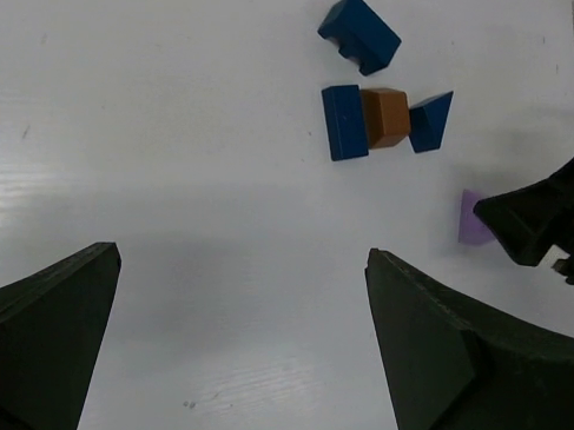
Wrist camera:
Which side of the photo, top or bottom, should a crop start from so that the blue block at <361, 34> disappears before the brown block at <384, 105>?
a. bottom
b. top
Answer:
b
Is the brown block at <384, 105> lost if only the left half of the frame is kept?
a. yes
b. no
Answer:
a
